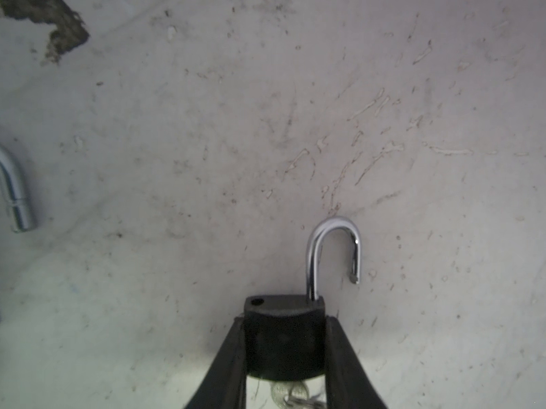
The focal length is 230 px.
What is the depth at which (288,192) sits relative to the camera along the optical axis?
9.7cm

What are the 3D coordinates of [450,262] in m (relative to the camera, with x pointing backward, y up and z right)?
(-0.101, -0.025, 0.082)

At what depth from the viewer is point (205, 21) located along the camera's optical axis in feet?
0.301

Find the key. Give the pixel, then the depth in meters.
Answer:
[290,392], 0.099 meters

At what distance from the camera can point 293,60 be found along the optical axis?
0.093 metres

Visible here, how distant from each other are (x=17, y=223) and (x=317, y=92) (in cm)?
12.7

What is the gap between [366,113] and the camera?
0.095 meters

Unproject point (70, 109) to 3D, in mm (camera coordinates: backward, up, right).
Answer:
(-94, 34, -78)

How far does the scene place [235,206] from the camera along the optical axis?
0.320 ft

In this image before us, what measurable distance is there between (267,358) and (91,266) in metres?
0.078

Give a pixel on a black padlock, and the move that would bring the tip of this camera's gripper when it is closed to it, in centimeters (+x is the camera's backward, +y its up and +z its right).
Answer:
[283,339], offset (0.7, 0.2, -0.1)

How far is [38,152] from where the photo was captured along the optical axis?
3.73 inches

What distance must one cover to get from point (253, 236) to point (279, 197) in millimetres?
19

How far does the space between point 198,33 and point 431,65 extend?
9.8 centimetres

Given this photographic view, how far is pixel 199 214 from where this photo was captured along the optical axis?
98 millimetres

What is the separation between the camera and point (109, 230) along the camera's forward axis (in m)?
0.097
